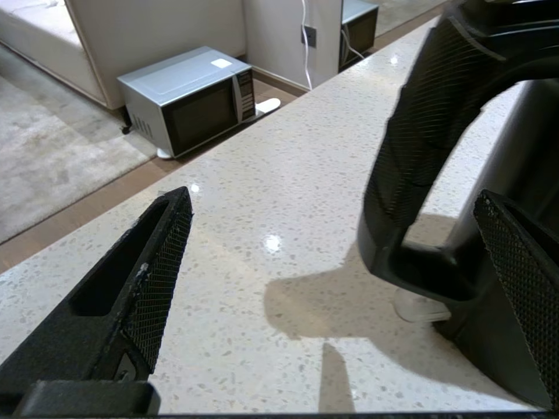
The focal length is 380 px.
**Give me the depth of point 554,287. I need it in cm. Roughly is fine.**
It's 8 cm away.

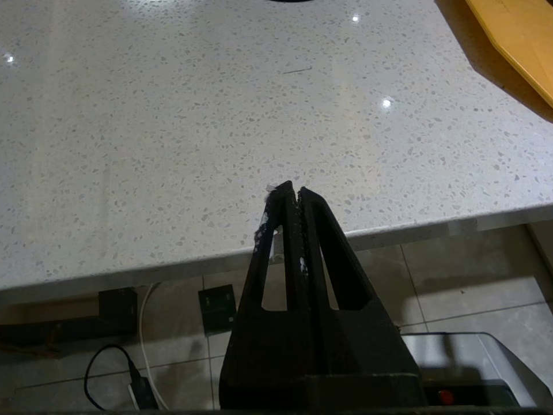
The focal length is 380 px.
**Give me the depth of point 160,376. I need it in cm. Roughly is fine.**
It's 98 cm away.

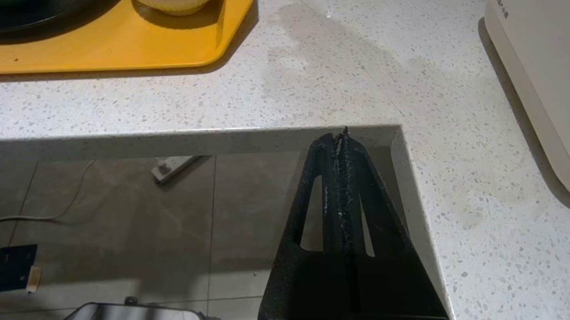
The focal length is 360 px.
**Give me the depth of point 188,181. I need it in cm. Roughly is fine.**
It's 137 cm away.

